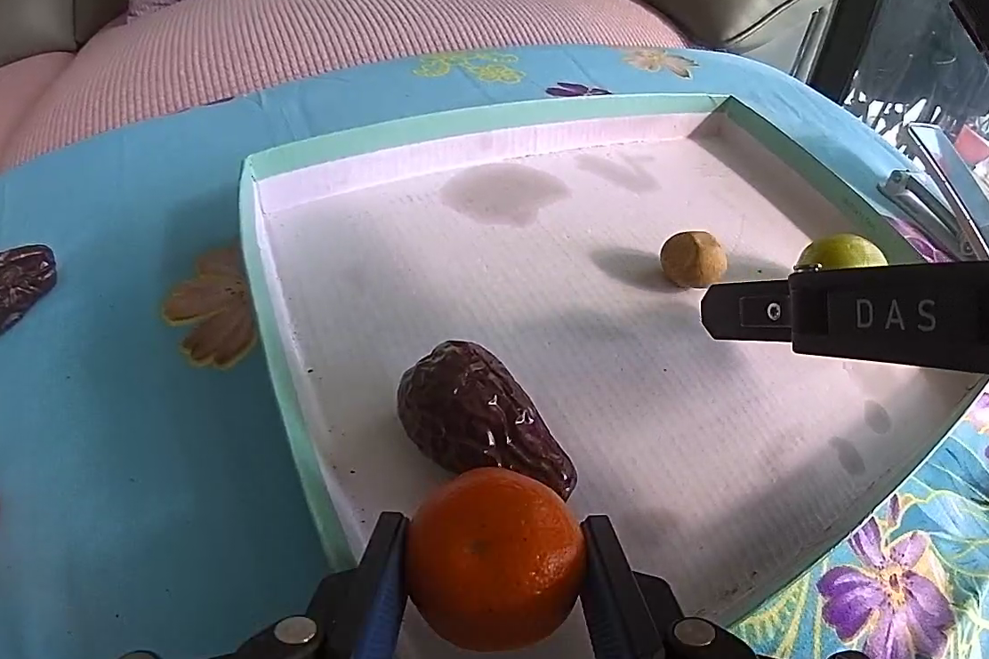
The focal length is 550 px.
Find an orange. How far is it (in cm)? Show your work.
Pixel: (495, 550)
Opposite edges: (405, 559), (584, 559)
Apparent size = 584 - 405 = 179 px
True size ≈ 3.5 cm
Distance = focal length × true size / apparent size = 550 × 3.5 / 179 = 10.8 cm
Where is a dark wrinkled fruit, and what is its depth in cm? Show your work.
Pixel: (466, 413)
Opposite edges: (446, 468), (530, 399)
Apparent size = √((530 - 446)² + (468 - 399)²) = 109 px
True size ≈ 2.9 cm
Distance = focal length × true size / apparent size = 550 × 2.9 / 109 = 14.6 cm
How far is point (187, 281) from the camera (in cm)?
20.1
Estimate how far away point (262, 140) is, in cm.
26.5
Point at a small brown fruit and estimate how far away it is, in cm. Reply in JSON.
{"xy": [693, 256], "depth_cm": 19.9}
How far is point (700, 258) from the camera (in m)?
0.197
